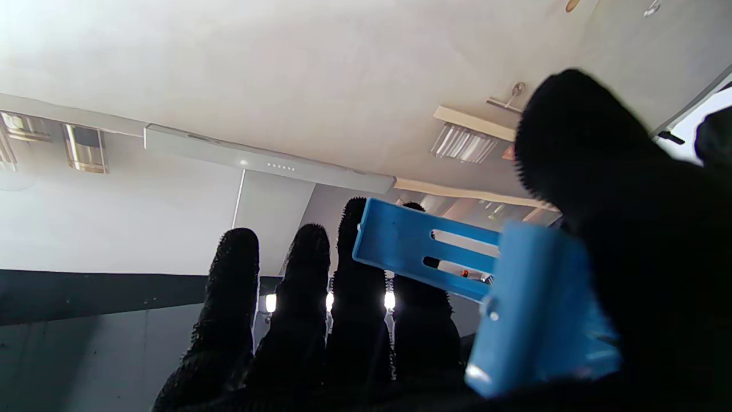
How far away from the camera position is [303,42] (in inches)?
20.92

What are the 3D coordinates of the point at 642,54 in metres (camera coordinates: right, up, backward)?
(0.660, 0.345, -0.705)

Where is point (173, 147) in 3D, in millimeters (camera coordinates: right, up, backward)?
(-350, 109, -600)

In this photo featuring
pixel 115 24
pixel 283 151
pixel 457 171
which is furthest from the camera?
pixel 457 171

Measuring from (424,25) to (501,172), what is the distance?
490mm

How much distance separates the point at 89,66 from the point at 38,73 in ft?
0.247

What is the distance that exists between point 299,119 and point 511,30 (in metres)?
0.446

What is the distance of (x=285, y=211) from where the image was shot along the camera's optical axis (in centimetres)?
79.8

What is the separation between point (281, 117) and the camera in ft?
2.024

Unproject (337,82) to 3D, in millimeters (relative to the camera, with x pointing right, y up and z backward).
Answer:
(-35, 232, -592)

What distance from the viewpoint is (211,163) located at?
652mm

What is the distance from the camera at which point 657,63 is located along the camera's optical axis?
0.736m

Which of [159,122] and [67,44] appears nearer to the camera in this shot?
[67,44]

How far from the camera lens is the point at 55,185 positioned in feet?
2.000

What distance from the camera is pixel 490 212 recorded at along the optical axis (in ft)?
3.222

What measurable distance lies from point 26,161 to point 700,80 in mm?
1553

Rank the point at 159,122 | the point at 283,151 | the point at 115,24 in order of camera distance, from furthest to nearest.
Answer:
the point at 283,151
the point at 159,122
the point at 115,24

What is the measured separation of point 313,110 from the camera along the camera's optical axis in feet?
2.042

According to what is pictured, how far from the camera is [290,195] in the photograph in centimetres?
76.3

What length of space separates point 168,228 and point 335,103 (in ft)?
1.679

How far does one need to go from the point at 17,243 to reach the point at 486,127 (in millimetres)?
1124

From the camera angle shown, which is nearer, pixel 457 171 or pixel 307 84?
pixel 307 84

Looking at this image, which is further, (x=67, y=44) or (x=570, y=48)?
(x=570, y=48)
